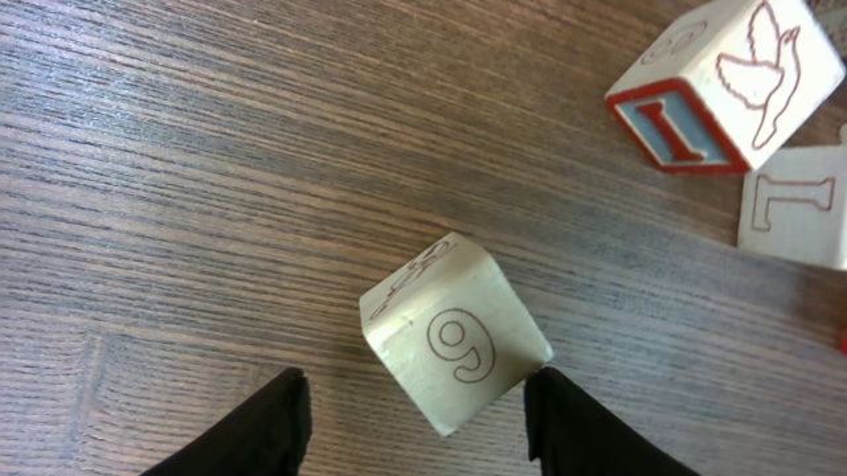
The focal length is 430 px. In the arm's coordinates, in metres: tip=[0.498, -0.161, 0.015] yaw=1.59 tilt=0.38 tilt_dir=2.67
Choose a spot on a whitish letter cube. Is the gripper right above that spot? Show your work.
Whitish letter cube: pixel (457, 341)
Going straight down, the gripper lands at: (421, 390)
Offset right in the picture ≈ 0.005 m
Offset up in the picture ≈ 0.015 m
Picture right, in the arm's axes = (cos(yaw), sin(yaw)) = (cos(1.59), sin(1.59)) = (-0.019, 1.000)
Picture up, in the arm's axes = (-sin(yaw), cos(yaw)) = (-1.000, -0.019)
Move = offset right × picture right + offset up × picture up = 0.005 × (-0.019, 1.000) + 0.015 × (-1.000, -0.019) = (-0.015, 0.005) m
Target = tip + move = (0.498, -0.161) + (-0.015, 0.005) = (0.483, -0.156) m
Distance to move = √((-0.015)² + 0.005²) = 0.016 m
Lined up (within 0.02 m)? 0.016 < 0.02, so yes
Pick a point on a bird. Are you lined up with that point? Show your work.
Bird: pixel (760, 79)
Going straight down, the gripper lands at: (421, 390)
Offset right in the picture ≈ 0.070 m
Offset up in the picture ≈ 0.069 m
Picture right, in the arm's axes = (cos(yaw), sin(yaw)) = (cos(1.59), sin(1.59)) = (-0.019, 1.000)
Picture up, in the arm's axes = (-sin(yaw), cos(yaw)) = (-1.000, -0.019)
Move = offset right × picture right + offset up × picture up = 0.070 × (-0.019, 1.000) + 0.069 × (-1.000, -0.019) = (-0.070, 0.069) m
Target = tip + move = (0.498, -0.161) + (-0.070, 0.069) = (0.428, -0.092) m
Distance to move = √((-0.070)² + 0.069²) = 0.098 m
Lined up (within 0.02 m)? 0.098 ≥ 0.02, so no
